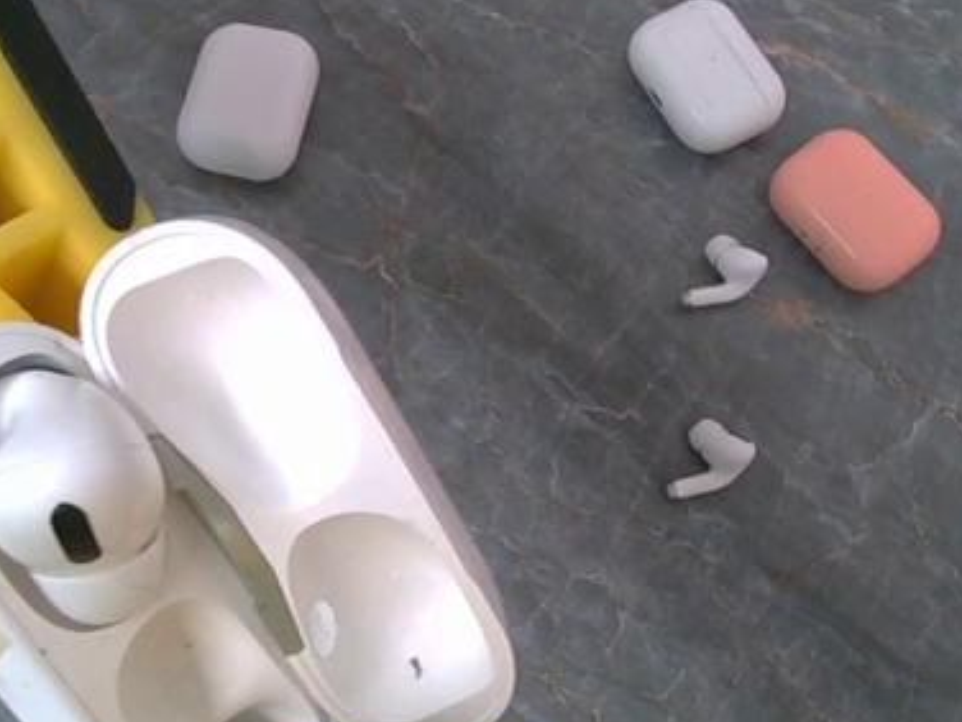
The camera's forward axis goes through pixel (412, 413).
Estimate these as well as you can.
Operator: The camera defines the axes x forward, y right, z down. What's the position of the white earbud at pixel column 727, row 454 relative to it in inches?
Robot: (13.4, 4.2, 0.5)
